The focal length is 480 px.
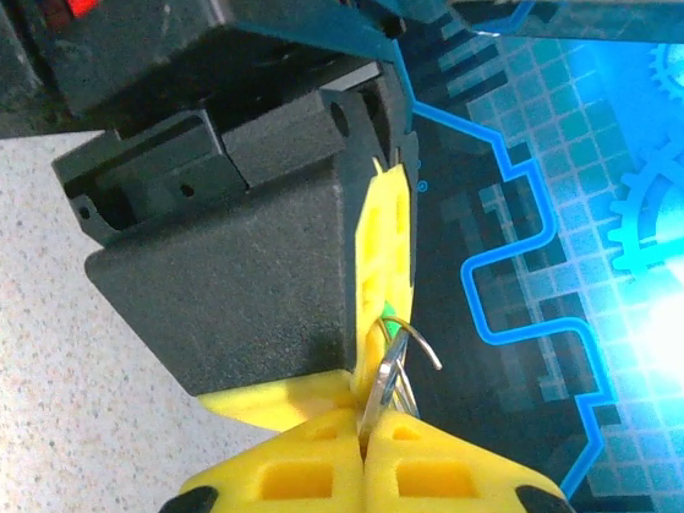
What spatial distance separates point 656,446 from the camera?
0.58m

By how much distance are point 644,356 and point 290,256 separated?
0.65 m

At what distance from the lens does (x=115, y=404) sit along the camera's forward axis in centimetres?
41.2

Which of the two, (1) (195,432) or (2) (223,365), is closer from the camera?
(2) (223,365)

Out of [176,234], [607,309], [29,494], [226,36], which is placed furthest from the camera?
[607,309]

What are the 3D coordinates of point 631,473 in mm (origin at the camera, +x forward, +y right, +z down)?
(591, 367, 275)

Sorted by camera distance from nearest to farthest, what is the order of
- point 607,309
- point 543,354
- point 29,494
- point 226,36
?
1. point 226,36
2. point 29,494
3. point 607,309
4. point 543,354

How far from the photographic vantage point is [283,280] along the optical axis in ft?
0.26

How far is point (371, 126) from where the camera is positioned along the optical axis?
3.59 inches

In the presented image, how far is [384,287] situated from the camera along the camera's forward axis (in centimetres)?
10.0

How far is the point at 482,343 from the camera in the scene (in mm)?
699

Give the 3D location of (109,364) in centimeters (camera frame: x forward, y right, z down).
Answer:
(41.9, -20.1, 9.3)

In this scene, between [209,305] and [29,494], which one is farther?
[29,494]

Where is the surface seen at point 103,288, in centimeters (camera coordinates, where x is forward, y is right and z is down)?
(9.5, -4.7, 0.6)

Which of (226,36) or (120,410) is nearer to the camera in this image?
(226,36)

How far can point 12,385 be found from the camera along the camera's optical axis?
0.36 m

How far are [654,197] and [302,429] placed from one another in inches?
25.02

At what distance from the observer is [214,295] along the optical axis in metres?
0.09

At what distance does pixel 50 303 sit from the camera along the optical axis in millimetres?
397

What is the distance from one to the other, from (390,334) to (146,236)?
5.4cm

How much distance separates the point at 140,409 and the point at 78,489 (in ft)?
0.24

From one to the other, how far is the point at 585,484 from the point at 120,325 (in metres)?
0.61

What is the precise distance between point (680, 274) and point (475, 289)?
0.26 m
